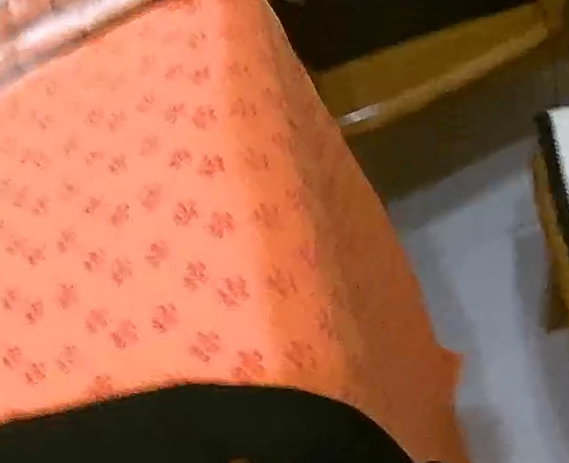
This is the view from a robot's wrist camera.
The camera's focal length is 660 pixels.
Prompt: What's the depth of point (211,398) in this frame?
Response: ~203 mm

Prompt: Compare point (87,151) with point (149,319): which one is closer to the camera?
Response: point (149,319)

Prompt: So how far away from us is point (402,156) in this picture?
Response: ~1147 mm

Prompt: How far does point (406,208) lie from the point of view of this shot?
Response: ~1152 mm

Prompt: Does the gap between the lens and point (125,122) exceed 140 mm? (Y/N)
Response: Y

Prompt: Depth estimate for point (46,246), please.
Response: ~277 mm

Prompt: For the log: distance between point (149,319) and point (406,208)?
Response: ~959 mm

